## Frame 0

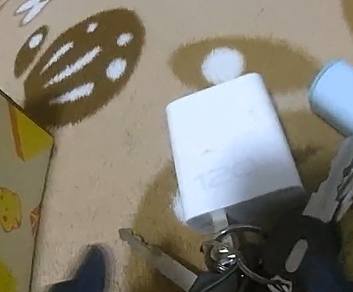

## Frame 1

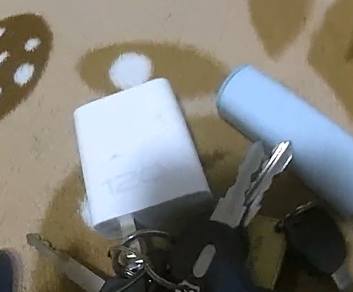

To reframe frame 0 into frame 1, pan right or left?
right
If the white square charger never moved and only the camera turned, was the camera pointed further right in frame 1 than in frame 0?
yes
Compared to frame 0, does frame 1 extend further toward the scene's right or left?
right
